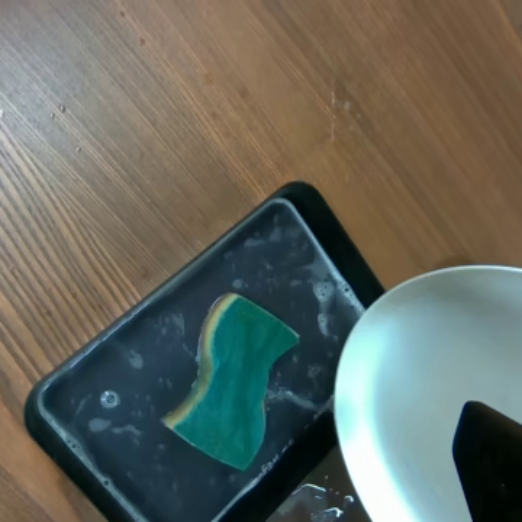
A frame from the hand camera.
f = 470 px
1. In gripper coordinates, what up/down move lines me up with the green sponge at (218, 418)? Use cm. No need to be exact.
Down 19 cm.
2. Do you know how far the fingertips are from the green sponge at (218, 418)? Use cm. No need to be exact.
Around 27 cm.
